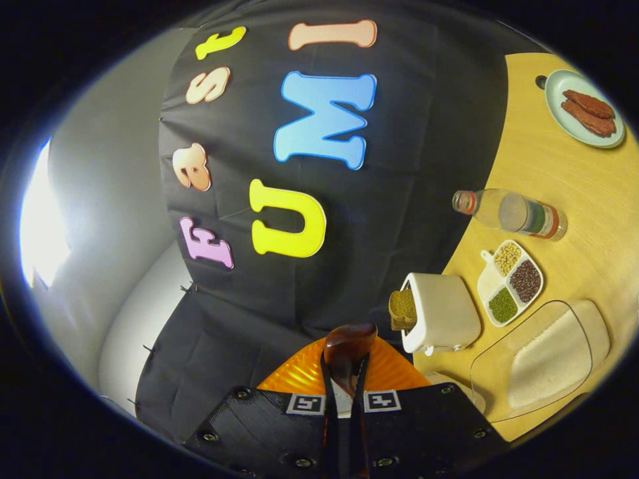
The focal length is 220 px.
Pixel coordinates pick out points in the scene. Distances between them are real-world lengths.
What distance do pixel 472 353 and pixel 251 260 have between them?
0.914m

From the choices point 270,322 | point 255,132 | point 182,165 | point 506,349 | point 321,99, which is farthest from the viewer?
point 270,322

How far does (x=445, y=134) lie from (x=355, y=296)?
31.31 inches

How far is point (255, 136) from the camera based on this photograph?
656 millimetres

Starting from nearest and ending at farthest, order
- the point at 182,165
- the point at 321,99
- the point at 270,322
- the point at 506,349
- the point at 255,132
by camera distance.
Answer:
the point at 506,349 → the point at 321,99 → the point at 255,132 → the point at 182,165 → the point at 270,322

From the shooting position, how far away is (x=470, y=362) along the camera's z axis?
1.066 ft

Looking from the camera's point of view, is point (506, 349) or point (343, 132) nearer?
point (506, 349)

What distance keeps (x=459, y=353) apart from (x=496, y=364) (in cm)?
16.5

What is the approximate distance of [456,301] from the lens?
40.0 centimetres

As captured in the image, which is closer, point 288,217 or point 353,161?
point 353,161

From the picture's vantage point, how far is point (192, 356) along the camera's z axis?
33.91 inches

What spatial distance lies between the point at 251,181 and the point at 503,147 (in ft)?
2.700

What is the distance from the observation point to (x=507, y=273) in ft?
0.953

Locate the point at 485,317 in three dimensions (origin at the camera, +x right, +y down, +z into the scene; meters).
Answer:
(0.368, 0.198, 0.342)

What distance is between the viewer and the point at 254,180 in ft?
2.486

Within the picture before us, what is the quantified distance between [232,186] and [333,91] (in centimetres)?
55.1

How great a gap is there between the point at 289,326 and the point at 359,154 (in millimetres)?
945

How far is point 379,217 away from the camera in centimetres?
71.3

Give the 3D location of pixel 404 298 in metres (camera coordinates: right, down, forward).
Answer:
(0.209, 0.167, 0.484)

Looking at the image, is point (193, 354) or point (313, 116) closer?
point (313, 116)

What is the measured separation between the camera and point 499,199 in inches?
7.50

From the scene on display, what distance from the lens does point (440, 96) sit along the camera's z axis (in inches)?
16.40

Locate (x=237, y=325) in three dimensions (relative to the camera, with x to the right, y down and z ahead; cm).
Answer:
(-47.2, 54.2, 105.4)
